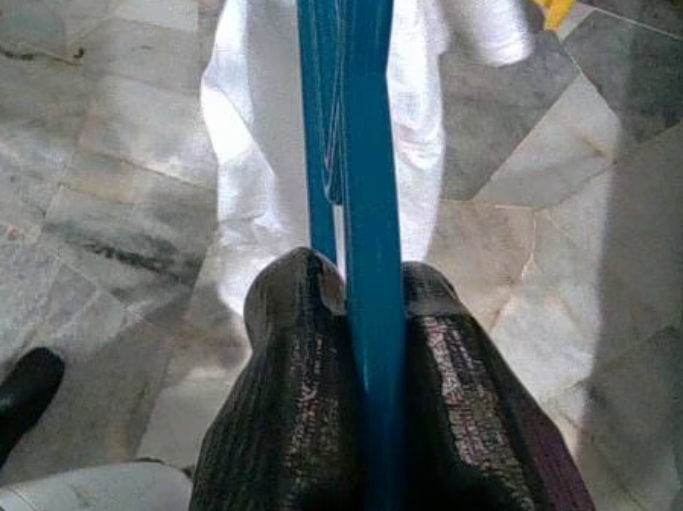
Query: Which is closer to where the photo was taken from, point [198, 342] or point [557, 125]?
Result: Point [198, 342].
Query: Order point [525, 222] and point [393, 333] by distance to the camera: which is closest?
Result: Point [393, 333].
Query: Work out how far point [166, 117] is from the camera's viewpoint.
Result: 931 mm.
